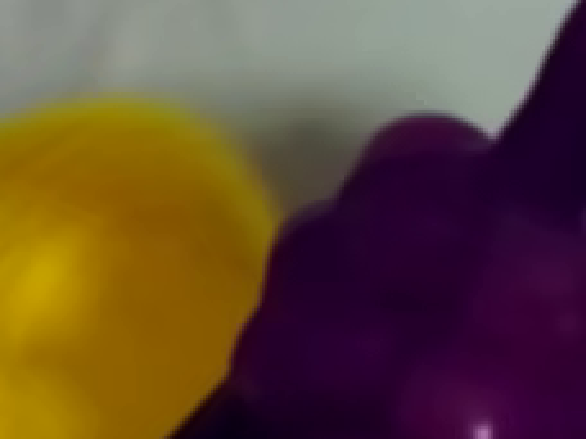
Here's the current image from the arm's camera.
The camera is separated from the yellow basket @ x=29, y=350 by 16.9 inches.
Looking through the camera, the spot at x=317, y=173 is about 15.7 inches away.
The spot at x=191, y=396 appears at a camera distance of 16.0 inches.
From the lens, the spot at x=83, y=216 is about 16.1 inches away.
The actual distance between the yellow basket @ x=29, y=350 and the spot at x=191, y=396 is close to 3.2 inches.
